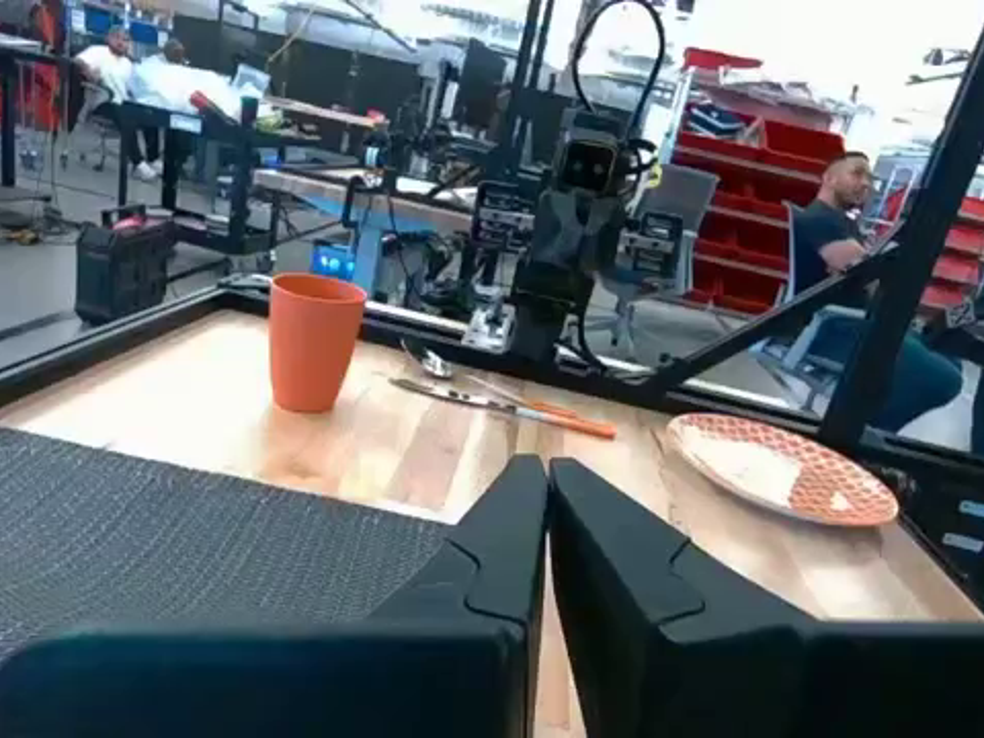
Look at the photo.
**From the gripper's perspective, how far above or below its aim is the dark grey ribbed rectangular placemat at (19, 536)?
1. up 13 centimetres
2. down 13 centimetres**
2

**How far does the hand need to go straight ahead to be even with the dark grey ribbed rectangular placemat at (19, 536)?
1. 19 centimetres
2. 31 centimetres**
1

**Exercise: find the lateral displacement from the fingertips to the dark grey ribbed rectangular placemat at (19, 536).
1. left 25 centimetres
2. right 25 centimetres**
1

